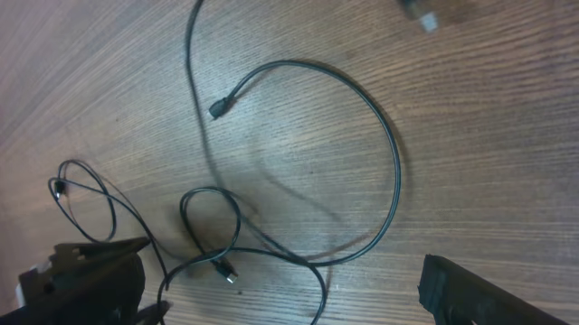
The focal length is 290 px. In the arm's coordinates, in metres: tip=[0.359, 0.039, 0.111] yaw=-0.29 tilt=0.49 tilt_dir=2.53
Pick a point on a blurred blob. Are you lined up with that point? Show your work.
Blurred blob: at (421, 13)
Going straight down, the gripper lands at: (369, 169)
Offset right in the picture ≈ 0.021 m
Offset up in the picture ≈ 0.095 m
Picture right, in the arm's axes = (cos(yaw), sin(yaw)) = (cos(-0.29), sin(-0.29)) = (0.958, -0.286)
Picture up, in the arm's axes = (-sin(yaw), cos(yaw)) = (0.286, 0.958)
Move = offset right × picture right + offset up × picture up = 0.021 × (0.958, -0.286) + 0.095 × (0.286, 0.958) = (0.047, 0.085) m
New position = tip + move = (0.359, 0.039) + (0.047, 0.085) = (0.406, 0.124) m
Length of the move = √(0.047² + 0.085²) = 0.097 m
Lined up (within 0.02 m)? 0.097 ≥ 0.02, so no
